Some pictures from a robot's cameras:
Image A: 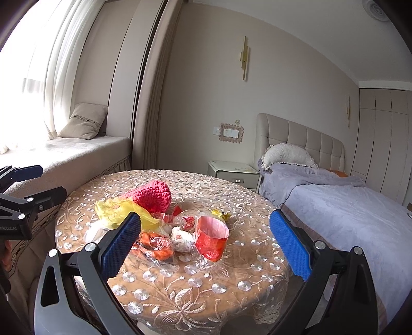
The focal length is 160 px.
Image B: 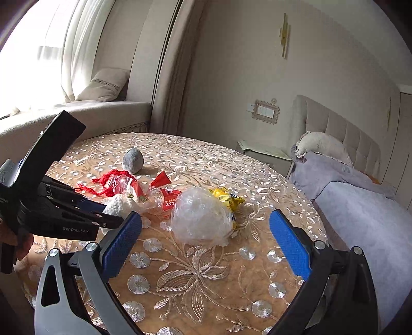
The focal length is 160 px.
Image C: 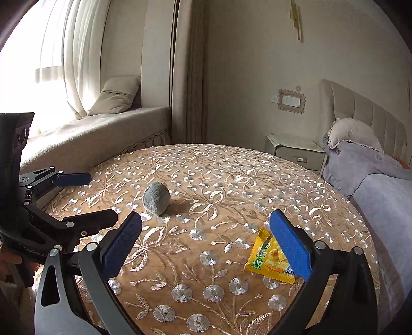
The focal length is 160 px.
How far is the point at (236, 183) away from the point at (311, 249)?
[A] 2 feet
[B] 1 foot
[B]
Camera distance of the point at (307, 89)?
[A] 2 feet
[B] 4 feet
[B]
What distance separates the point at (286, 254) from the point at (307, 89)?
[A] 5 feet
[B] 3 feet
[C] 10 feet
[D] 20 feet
[A]
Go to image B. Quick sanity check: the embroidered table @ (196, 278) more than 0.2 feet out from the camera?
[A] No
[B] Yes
[B]
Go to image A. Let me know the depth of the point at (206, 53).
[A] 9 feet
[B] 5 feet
[B]
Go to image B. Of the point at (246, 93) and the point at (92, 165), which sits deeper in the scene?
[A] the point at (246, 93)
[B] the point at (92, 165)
[A]
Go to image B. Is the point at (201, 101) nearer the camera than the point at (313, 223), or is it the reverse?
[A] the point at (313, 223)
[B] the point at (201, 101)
[A]
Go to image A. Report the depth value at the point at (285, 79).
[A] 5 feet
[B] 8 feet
[A]
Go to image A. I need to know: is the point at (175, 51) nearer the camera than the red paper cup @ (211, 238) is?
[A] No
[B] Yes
[A]
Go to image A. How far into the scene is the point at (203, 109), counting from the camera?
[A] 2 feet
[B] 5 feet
[B]
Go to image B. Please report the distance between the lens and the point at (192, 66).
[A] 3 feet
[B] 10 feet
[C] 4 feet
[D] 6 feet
[C]
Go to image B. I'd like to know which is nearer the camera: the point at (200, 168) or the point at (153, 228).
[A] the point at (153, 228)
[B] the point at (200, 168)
[A]
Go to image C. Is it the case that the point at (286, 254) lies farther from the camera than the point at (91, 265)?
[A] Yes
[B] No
[A]
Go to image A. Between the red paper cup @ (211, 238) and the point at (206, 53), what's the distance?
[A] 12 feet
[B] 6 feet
[B]
